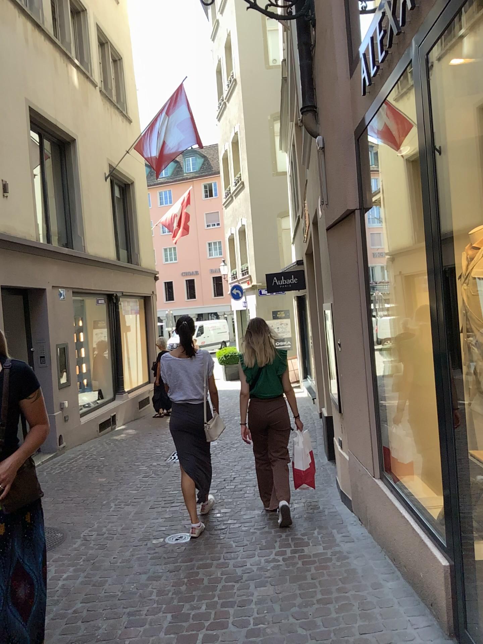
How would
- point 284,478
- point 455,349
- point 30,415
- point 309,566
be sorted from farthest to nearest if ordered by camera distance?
1. point 284,478
2. point 309,566
3. point 30,415
4. point 455,349

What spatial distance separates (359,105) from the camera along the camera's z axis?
3.10 meters

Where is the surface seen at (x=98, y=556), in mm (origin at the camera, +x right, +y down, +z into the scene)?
(-1018, 1663, 3795)

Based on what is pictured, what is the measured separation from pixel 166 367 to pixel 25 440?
77.1 inches

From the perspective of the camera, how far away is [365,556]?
3230 mm

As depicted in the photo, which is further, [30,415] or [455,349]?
[30,415]

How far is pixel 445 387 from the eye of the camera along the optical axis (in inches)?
84.3

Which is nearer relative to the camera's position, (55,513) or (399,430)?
(399,430)

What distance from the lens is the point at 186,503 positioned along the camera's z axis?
13.7ft

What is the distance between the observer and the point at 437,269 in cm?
213

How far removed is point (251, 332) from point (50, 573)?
217cm

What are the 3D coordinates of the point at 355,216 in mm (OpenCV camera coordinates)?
(715, -661, 3430)

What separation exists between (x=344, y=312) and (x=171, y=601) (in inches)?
81.2

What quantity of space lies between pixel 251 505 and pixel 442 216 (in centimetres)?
327

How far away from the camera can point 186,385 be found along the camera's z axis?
4125 millimetres

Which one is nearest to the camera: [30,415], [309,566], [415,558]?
[30,415]

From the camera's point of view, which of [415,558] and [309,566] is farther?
[309,566]

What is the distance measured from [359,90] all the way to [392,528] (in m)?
2.47

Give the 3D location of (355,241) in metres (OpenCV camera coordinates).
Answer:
(0.72, -0.50, 3.44)

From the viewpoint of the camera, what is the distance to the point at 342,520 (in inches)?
156

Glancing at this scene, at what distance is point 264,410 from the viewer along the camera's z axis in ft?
13.9

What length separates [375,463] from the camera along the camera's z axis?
3596mm

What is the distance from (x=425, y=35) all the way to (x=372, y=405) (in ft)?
7.35
